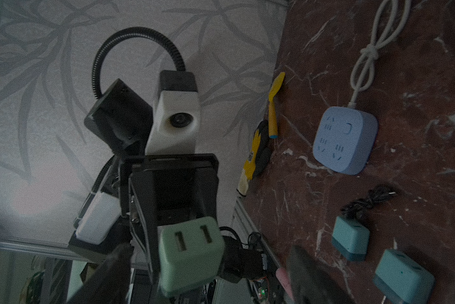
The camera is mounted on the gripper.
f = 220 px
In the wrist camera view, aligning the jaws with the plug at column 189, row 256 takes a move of 0.9 centimeters to the left and 3.7 centimeters down.
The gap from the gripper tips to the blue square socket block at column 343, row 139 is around 34.0 centimeters.
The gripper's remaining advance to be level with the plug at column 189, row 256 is 2.5 centimeters.
